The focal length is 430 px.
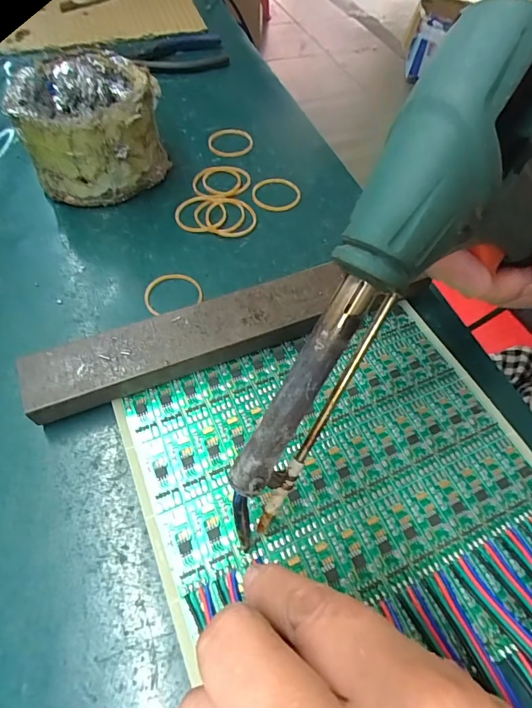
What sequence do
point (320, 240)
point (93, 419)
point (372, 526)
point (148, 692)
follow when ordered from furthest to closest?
point (320, 240), point (93, 419), point (372, 526), point (148, 692)

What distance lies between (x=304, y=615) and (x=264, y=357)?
123 millimetres

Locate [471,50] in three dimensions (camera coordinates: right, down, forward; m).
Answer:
(0.058, -0.087, 0.120)

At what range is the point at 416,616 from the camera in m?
0.160

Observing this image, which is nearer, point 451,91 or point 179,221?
point 451,91

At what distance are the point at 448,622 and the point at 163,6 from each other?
59.1cm

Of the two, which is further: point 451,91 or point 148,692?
point 148,692

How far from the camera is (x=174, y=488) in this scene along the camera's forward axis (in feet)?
0.606

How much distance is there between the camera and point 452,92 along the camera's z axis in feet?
0.397

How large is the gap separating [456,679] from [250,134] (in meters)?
0.338

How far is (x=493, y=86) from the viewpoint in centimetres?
11.7

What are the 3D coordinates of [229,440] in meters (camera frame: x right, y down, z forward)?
(-0.016, 0.039, 0.197)

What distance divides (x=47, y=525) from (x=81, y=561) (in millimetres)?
22

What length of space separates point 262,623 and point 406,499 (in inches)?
3.73

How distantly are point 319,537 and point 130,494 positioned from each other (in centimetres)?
8.1

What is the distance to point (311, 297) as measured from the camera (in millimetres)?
221

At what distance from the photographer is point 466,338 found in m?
0.230

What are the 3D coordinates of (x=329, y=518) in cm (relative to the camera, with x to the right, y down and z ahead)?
(2.6, 6.8, 17.9)

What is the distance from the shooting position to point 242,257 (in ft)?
0.854

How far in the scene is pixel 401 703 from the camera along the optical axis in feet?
0.285

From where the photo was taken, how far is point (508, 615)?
6.31 inches

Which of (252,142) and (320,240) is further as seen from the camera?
(252,142)

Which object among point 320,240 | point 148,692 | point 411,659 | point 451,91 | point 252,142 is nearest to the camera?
point 411,659
